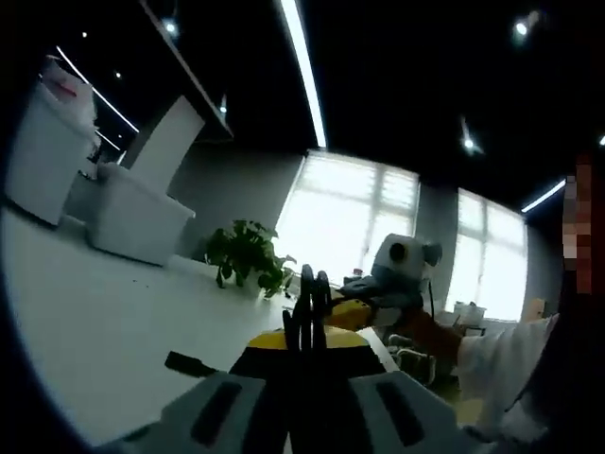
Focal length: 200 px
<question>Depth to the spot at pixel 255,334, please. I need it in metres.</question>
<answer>roughly 0.386 metres</answer>
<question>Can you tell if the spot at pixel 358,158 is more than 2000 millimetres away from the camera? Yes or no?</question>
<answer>yes</answer>
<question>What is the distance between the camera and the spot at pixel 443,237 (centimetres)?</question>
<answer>roughly 221.1 centimetres</answer>
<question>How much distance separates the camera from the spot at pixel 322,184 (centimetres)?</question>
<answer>roughly 283.2 centimetres</answer>
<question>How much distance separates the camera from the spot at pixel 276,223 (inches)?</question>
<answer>roughly 107.2 inches</answer>
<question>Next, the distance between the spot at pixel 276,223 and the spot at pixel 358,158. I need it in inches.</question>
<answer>roughly 61.8 inches</answer>
